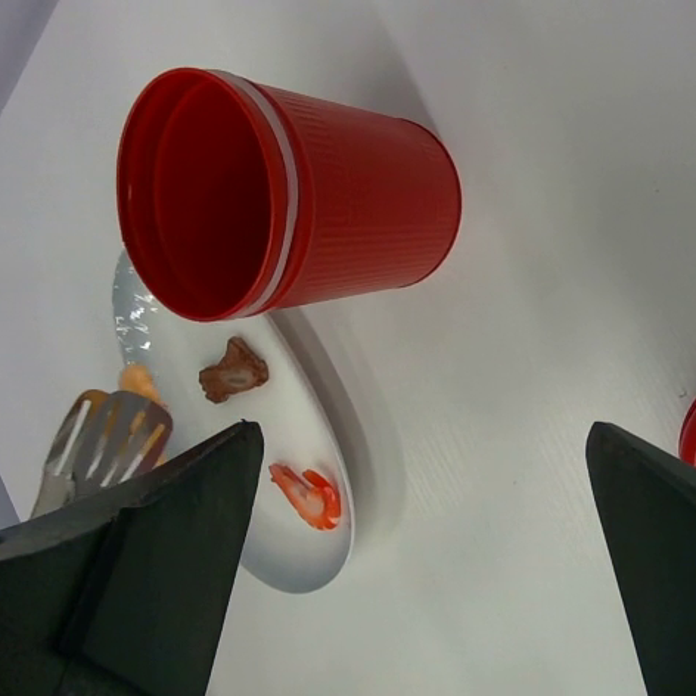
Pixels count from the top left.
Question: how far do the fingers have to go forward to get to the white oval plate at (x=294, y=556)
a) 96 millimetres
b) 57 millimetres
Answer: a)

Question: Give the lateral move that would center the gripper on the shrimp at (x=310, y=493).
a) right: 88 millimetres
b) left: 88 millimetres
Answer: b)

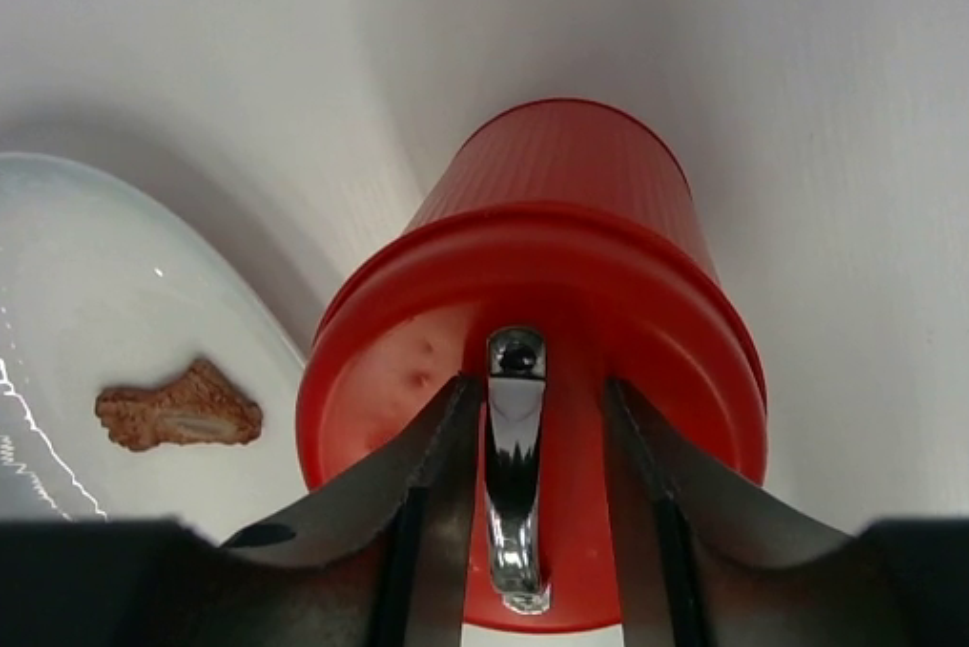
Question: how far do the fingers have to go forward to get to the white oval plate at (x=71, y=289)
a) 134 millimetres
b) 578 millimetres
c) 278 millimetres
Answer: a)

Question: Give the lateral move that would center the gripper on the white oval plate.
a) left: 209 millimetres
b) right: 209 millimetres
Answer: a)

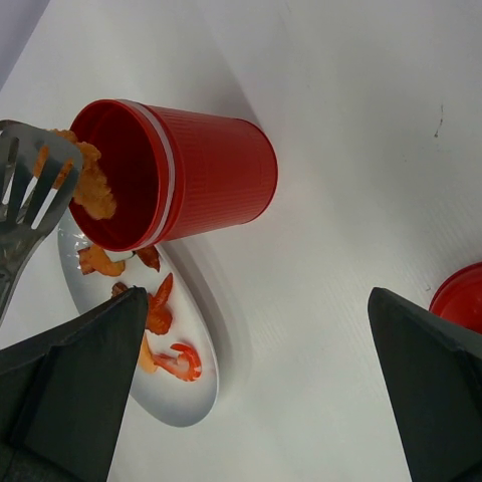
Question: how far do the fingers have to go forward to get to the red cup at (x=189, y=173)
a) 124 millimetres
b) 230 millimetres
Answer: a)

Question: Give the lateral move that would center the gripper on the red cup at (x=189, y=173).
a) left: 45 millimetres
b) right: 45 millimetres
Answer: a)

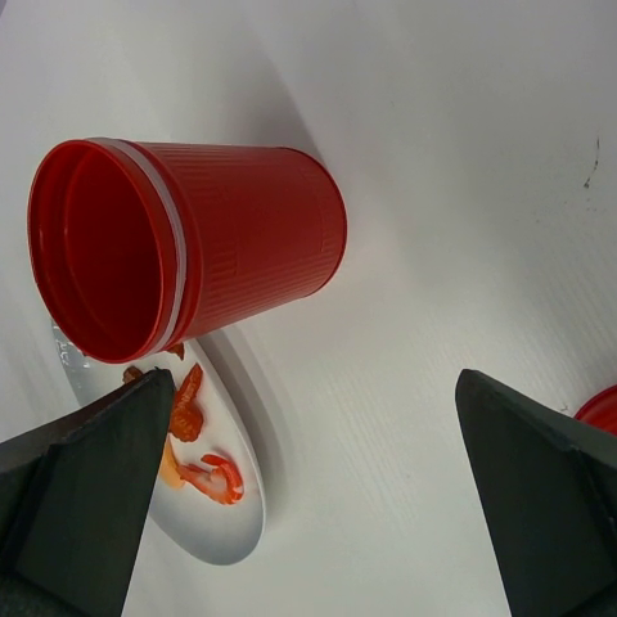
Question: how far do the fingers have to go forward to get to the red cup at (x=163, y=243)
a) 71 millimetres
b) 140 millimetres
c) 542 millimetres
d) 276 millimetres
Answer: a)

Question: Give the lateral move that would center the gripper on the shrimp at (x=220, y=482).
a) right: 84 millimetres
b) left: 84 millimetres
Answer: b)

